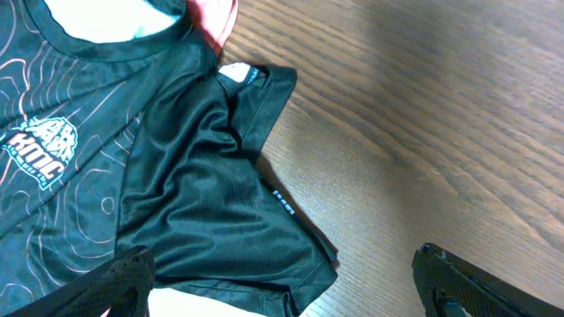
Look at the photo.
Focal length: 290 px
How much approach distance remains between the fingertips and the logo at (x=35, y=150) (mm)? Digits only.
154

Please say distance from gripper finger tip until the sleeve at (x=221, y=202). Give it in mm. Digits only.
158

Can you confirm the logo at (x=35, y=150) lies to the right of the end effector? (Y/N)
N.

